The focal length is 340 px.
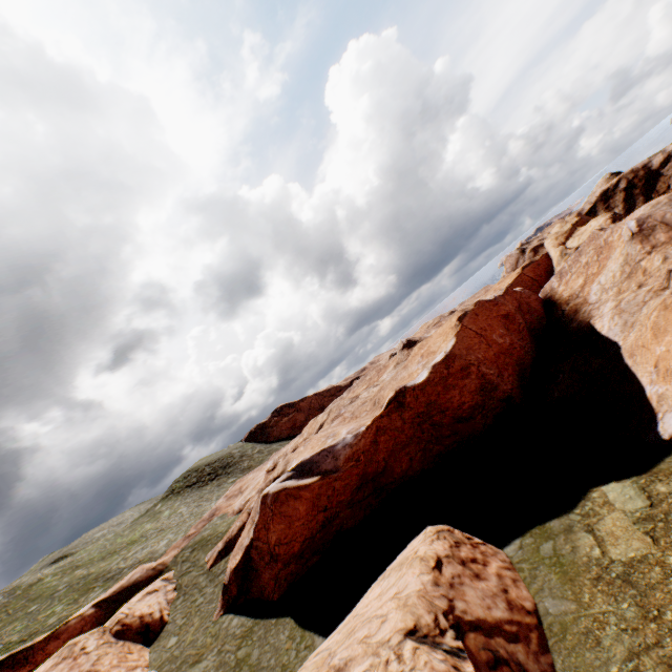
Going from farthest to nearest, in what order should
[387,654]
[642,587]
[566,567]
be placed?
1. [566,567]
2. [642,587]
3. [387,654]

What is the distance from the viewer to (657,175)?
160ft

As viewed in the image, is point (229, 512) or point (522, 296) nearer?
point (229, 512)

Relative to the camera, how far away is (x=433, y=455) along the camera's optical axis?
25266 millimetres

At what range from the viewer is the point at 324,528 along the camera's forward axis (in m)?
21.6

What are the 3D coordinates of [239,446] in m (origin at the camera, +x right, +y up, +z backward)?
(-18.48, -21.31, -64.62)

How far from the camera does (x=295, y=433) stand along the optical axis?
66.7 meters

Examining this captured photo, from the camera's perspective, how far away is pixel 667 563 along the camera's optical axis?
1133cm

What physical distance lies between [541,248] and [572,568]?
64290 mm

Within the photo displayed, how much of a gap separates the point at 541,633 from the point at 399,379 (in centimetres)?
2004

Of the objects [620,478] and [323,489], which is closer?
[620,478]

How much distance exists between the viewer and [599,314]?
28.4 meters

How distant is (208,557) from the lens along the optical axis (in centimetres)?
2828

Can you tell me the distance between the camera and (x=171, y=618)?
23047 millimetres

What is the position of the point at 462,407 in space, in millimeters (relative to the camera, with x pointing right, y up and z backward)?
(9320, -5298, -24750)

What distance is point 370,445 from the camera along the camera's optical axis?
2244cm

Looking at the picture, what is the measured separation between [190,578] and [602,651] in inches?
1094

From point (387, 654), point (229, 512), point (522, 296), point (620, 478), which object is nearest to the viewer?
point (387, 654)

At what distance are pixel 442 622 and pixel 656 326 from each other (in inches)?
796

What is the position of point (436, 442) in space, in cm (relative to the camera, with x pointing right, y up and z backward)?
(750, -797, -2514)

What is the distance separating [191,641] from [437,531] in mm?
16490

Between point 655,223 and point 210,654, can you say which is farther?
point 655,223

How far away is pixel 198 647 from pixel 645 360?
1197 inches
